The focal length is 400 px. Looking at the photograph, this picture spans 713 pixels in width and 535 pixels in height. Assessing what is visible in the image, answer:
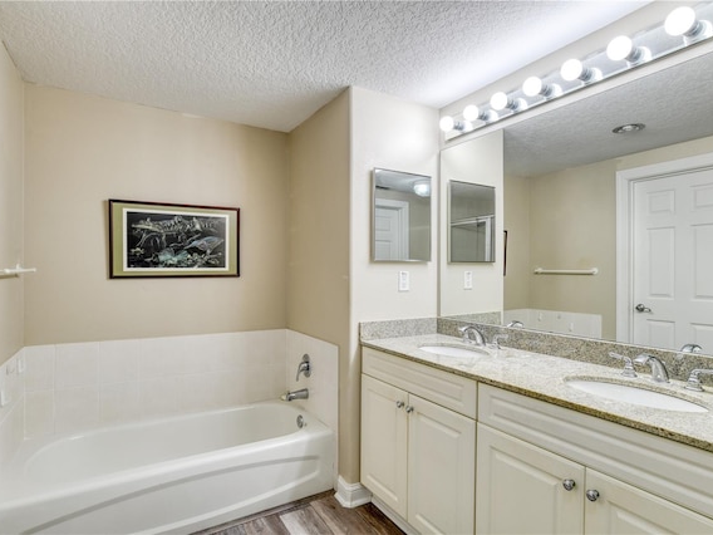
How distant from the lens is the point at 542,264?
210 centimetres

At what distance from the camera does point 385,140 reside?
7.78 feet

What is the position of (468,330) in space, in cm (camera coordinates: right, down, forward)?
(64, 36, 226)

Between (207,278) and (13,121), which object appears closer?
(13,121)

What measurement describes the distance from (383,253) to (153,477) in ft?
5.30

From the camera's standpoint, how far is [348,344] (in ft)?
7.47

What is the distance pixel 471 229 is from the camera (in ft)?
8.10

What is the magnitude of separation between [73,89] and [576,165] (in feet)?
9.16

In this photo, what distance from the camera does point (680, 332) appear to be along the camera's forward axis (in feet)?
4.98

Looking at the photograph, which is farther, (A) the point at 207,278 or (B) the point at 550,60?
(A) the point at 207,278

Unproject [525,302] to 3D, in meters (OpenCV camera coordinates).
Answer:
(0.91, 0.19, 2.14)

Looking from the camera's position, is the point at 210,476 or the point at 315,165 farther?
the point at 315,165

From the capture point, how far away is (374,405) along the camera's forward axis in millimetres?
2178

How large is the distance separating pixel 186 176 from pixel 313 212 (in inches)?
34.5

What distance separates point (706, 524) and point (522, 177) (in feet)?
5.36

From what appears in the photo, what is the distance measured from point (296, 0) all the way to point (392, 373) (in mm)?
1702

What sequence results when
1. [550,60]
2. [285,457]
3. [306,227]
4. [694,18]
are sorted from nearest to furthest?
[694,18], [550,60], [285,457], [306,227]

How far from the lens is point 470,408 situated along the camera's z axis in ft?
5.30

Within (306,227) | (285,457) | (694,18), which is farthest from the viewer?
(306,227)

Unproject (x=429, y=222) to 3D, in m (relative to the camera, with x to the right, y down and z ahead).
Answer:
(0.46, -0.28, 2.51)

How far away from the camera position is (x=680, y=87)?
1.54 meters

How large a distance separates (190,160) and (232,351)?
1.34m

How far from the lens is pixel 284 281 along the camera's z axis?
9.98 feet
